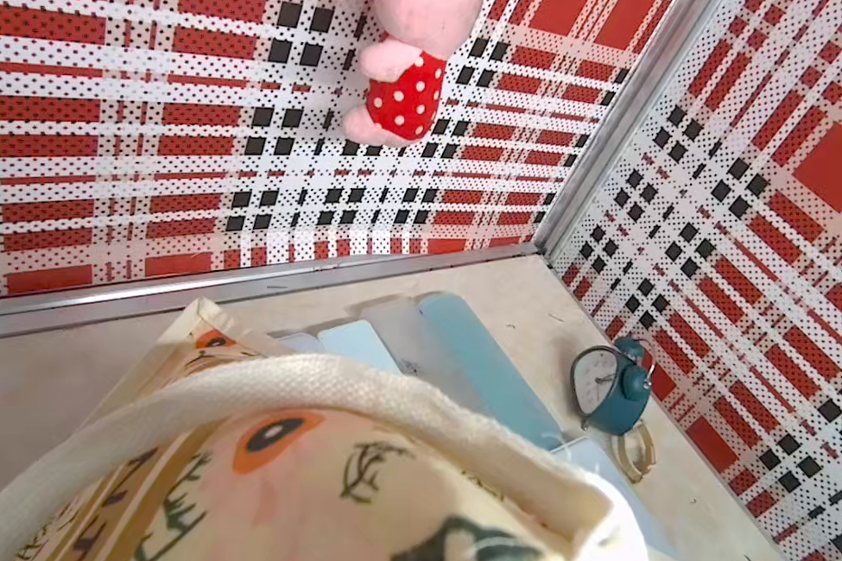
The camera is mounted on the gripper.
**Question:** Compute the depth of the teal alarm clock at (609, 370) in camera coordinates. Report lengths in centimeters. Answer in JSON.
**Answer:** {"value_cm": 67.1}

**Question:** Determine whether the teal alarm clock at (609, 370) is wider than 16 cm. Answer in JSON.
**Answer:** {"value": false}

